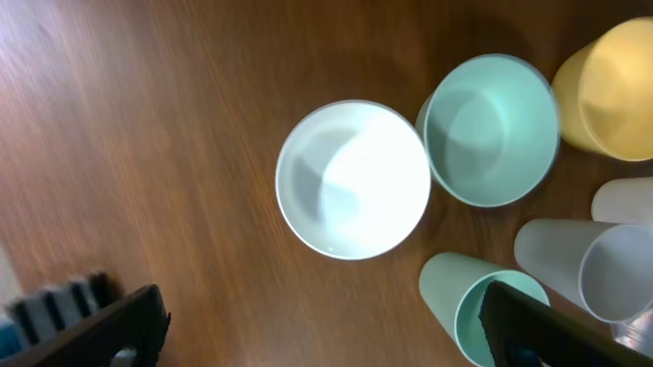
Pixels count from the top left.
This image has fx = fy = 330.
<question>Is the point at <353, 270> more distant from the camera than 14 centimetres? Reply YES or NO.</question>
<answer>YES</answer>
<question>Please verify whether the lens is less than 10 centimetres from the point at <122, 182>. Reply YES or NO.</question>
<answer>NO</answer>
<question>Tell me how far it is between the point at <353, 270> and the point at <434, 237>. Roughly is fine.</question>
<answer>8 centimetres</answer>
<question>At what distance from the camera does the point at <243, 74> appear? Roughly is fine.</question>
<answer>28 centimetres</answer>
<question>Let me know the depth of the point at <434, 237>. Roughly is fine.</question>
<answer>31 centimetres</answer>
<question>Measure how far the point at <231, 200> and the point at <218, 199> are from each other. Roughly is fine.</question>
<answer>1 centimetre</answer>
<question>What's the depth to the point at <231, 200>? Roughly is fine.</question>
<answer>28 centimetres</answer>
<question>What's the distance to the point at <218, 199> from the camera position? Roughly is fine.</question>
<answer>28 centimetres</answer>
